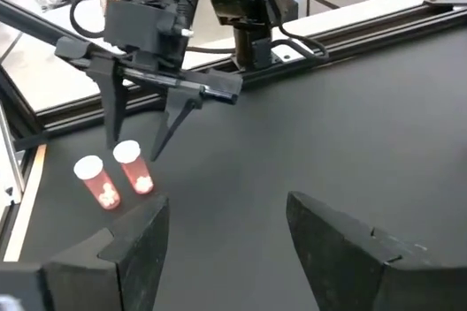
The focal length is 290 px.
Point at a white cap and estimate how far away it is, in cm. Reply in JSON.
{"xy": [88, 168], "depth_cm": 28.3}
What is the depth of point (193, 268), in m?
0.253
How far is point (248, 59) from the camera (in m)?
0.432
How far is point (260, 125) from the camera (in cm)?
37.2
